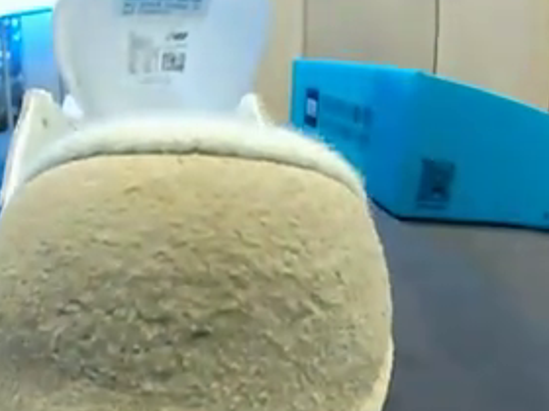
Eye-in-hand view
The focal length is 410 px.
Prompt: Does the spot at 349,365 fall at a range of less than 40 mm from the camera? Return a boolean.
Response: false

Prompt: How far does the spot at 414,349 lie from the point of view of this shot, in mm?
Response: 204 mm

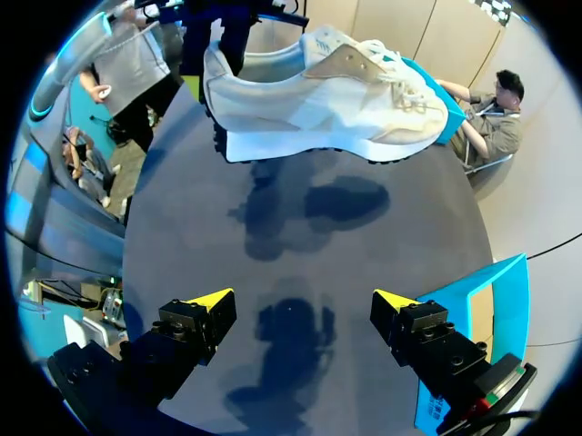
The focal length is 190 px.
Prompt: Does the spot at 356,222 fall at a range of less than 200 mm from the camera? Return a boolean.
Response: false

Prompt: How far does the spot at 314,142 lie from the point of view of this shot, in mm?
Response: 174 mm

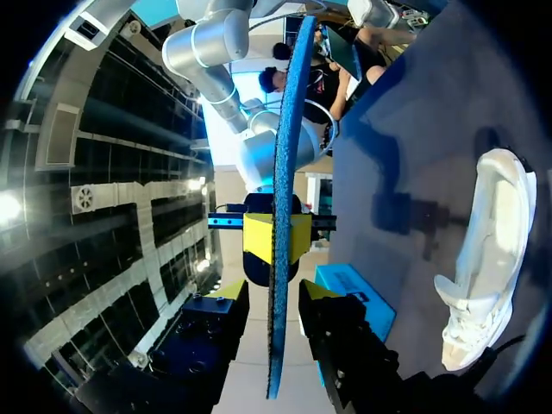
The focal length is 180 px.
Prompt: Does the spot at 345,225 fall at a range of less than 1600 mm from the camera? Return a boolean.
Response: true

Prompt: How far does the spot at 240,269 lie from the point of view of this shot, in mm?
Response: 2592 mm

